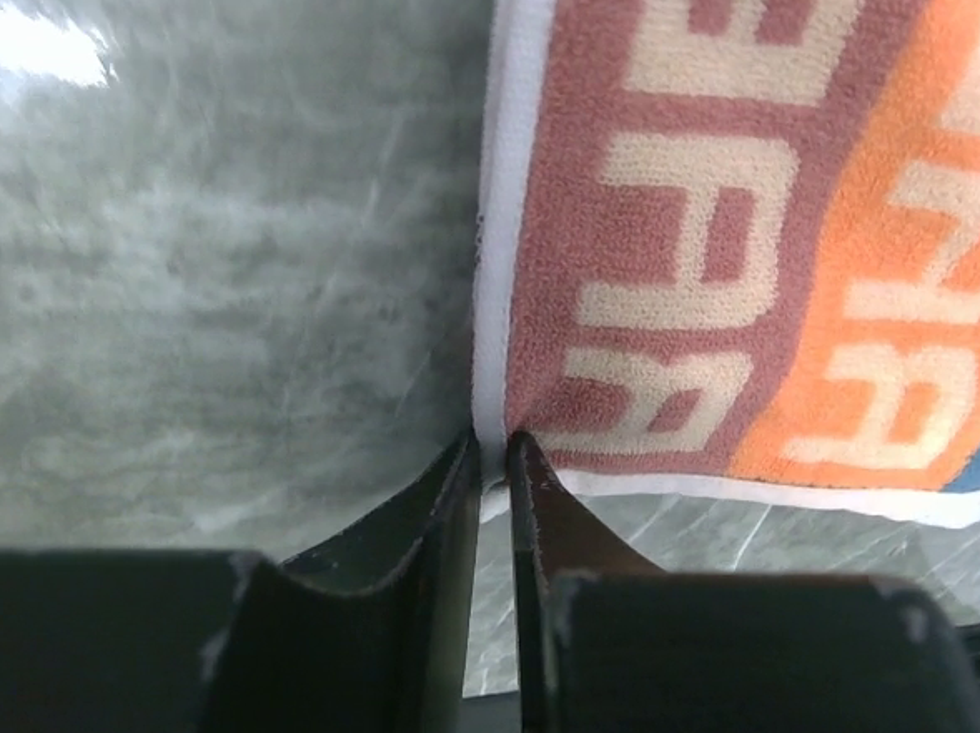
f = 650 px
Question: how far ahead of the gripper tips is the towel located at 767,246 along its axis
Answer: 0.015 m

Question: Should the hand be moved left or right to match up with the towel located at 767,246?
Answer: Right

